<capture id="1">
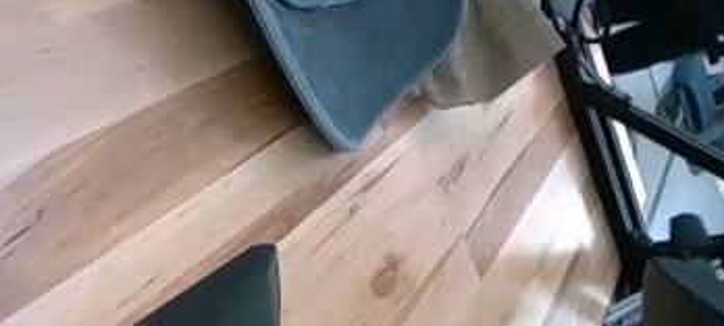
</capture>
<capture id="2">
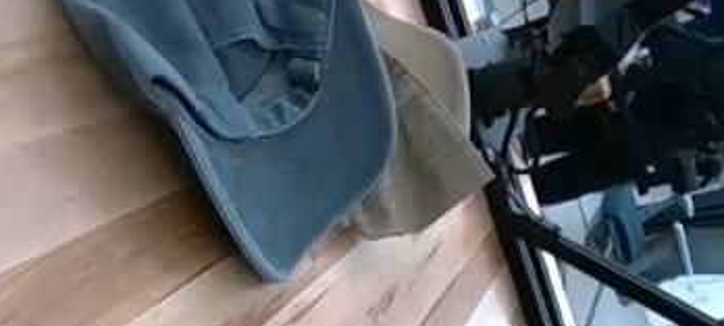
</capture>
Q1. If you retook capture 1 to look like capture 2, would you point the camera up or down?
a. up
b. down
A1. a.

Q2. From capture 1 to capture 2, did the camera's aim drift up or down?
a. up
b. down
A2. a.

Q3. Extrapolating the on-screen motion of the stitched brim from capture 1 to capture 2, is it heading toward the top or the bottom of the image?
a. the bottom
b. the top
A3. a.

